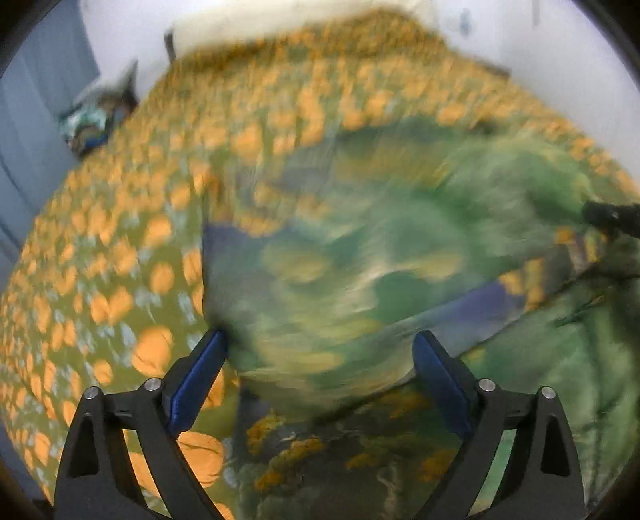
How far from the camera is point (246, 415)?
5.34 inches

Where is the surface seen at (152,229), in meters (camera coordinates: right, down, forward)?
(-0.197, -0.044, 0.246)

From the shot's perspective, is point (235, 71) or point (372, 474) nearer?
point (372, 474)

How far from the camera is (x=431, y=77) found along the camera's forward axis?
0.489 metres

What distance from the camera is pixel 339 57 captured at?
2.306 ft

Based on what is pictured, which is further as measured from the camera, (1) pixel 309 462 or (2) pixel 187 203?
(2) pixel 187 203

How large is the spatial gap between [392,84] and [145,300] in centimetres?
62.6

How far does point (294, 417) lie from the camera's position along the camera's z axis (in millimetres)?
127

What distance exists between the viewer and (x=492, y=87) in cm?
45.1

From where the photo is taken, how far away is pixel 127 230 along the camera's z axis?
26.1 centimetres

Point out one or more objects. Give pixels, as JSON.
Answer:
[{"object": "large green garment", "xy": [359, 260]}]

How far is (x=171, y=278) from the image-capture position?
0.204 m

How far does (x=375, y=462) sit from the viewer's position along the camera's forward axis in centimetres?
10.6

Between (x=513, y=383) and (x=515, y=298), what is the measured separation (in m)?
0.062

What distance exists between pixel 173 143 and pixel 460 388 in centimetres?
56.4

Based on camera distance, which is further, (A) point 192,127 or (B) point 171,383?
(A) point 192,127

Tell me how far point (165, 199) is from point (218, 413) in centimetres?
27.0

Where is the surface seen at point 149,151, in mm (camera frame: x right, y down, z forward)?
(-372, -254, 412)
